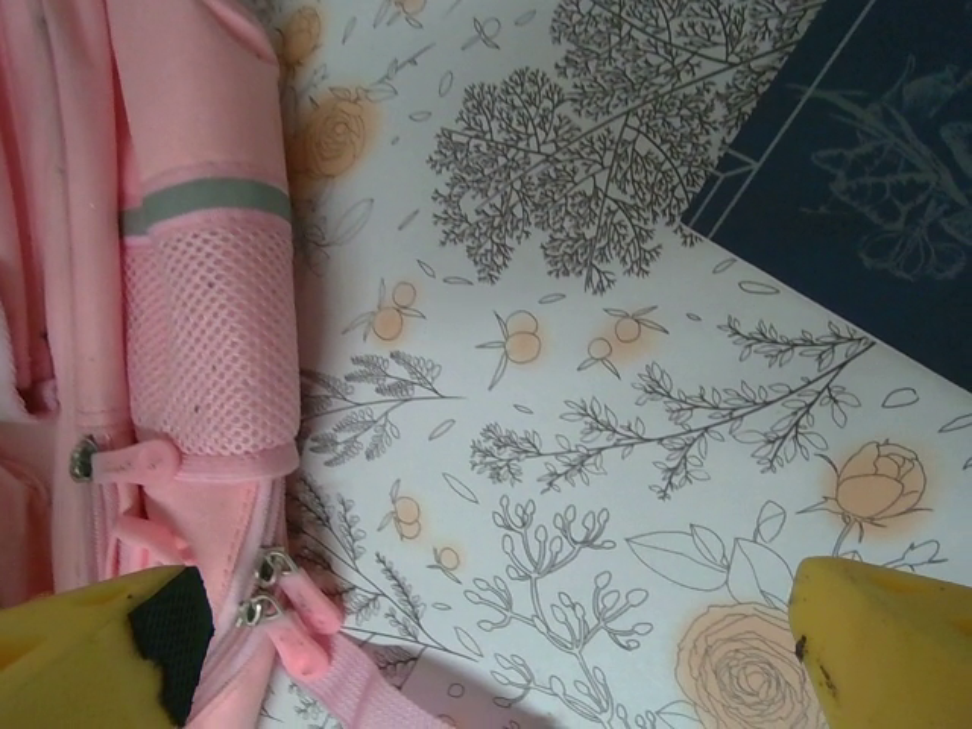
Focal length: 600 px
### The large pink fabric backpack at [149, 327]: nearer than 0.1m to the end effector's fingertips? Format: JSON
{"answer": false}

